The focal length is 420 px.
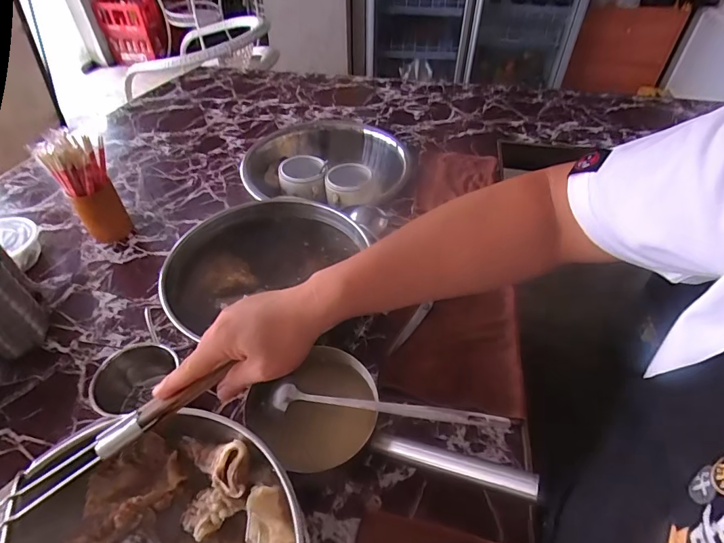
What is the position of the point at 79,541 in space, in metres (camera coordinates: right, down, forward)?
(-0.317, 0.304, 0.474)

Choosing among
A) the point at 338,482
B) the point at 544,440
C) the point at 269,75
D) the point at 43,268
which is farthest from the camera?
the point at 269,75

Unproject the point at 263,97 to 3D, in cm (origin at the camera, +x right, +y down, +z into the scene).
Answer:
(-32.9, -57.8, 140.5)

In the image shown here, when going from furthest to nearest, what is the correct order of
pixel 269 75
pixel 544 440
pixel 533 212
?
1. pixel 269 75
2. pixel 544 440
3. pixel 533 212

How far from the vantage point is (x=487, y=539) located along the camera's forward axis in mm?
519

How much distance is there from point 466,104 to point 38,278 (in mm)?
1281

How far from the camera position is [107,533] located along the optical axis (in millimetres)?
486

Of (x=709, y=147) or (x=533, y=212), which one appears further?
(x=533, y=212)

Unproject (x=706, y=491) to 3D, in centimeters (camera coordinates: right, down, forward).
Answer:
(18.7, 11.9, 22.9)

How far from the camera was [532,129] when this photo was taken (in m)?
1.31

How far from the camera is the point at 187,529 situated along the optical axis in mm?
502

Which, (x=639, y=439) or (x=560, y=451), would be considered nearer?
(x=639, y=439)

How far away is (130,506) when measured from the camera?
495mm

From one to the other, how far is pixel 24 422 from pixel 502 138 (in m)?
1.26

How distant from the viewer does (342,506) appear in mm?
557

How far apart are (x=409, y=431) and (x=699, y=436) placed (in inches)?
16.68

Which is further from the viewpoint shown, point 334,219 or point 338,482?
point 334,219

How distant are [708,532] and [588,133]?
130.6 cm

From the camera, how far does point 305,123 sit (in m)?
1.27

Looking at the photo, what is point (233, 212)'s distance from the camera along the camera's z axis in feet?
2.77

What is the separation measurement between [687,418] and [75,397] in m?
0.78

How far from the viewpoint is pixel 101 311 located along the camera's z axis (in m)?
0.79

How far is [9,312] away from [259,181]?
56.4cm
